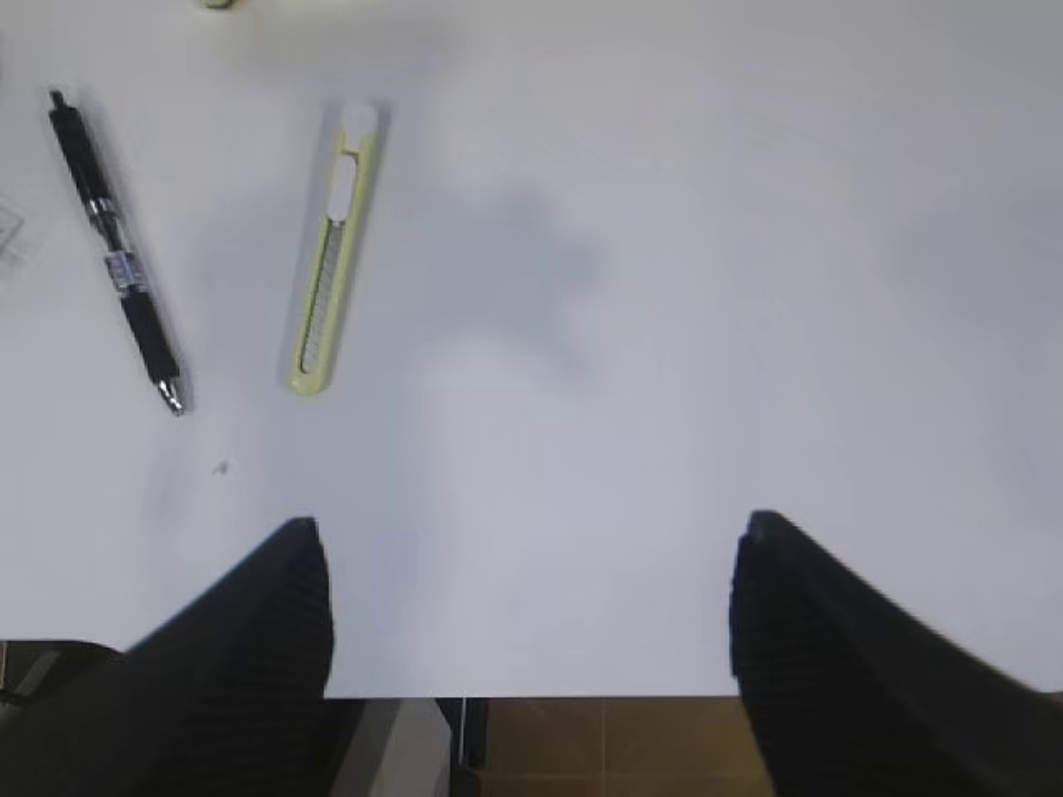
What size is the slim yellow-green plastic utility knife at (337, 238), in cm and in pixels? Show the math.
Real size ~ 12.4 cm
Opposite edges: (308, 394), (363, 107)
Size in the image = sqrt((363 - 308)**2 + (394 - 107)**2) = 292 px
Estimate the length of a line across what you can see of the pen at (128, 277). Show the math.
Real size ~ 14.3 cm
Opposite edges: (56, 92), (181, 414)
Size in the image = sqrt((181 - 56)**2 + (414 - 92)**2) = 345 px
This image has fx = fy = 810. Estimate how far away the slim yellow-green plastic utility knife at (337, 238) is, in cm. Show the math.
Depth = focal length * real size / size in the image = 810 * 12.4 / 292 = 34.4 cm
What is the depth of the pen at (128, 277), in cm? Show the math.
Depth = focal length * real size / size in the image = 810 * 14.3 / 345 = 33.6 cm
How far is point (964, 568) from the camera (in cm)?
35.8
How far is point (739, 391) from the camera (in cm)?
35.7
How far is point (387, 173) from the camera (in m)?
0.36
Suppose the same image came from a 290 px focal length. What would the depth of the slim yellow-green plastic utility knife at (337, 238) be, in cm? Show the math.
Depth = focal length * real size / size in the image = 290 * 12.4 / 292 = 12.3 cm
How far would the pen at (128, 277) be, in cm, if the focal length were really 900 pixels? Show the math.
Depth = focal length * real size / size in the image = 900 * 14.3 / 345 = 37.3 cm
